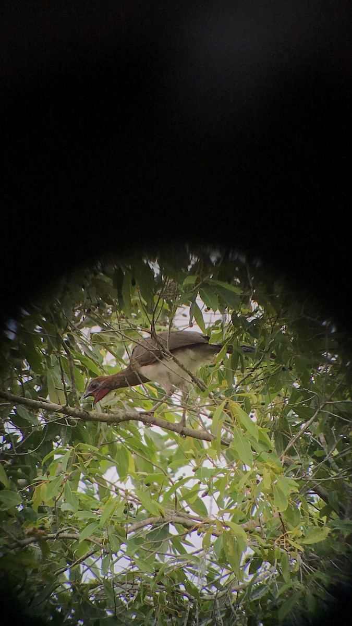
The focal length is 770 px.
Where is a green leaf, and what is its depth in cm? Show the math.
Position in the image: (231, 551)
Edges: (226, 530), (239, 578)
Apparent size = sqrt((239 - 226)^2 + (578 - 530)^2) = 50 px
Actual size: about 12.0 cm
Distance from the camera = focal length * actual size / apparent size = 770 * 12.0 / 50 = 184.8 cm
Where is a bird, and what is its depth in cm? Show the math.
Position in the image: (161, 364)
Edges: (82, 397), (251, 345)
Apparent size = sqrt((251 - 82)^2 + (397 - 345)^2) = 177 px
Actual size: about 49.0 cm
Distance from the camera = focal length * actual size / apparent size = 770 * 49.0 / 177 = 213.2 cm
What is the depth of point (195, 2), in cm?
153.3
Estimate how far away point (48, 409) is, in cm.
190.6
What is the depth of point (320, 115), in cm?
156.4
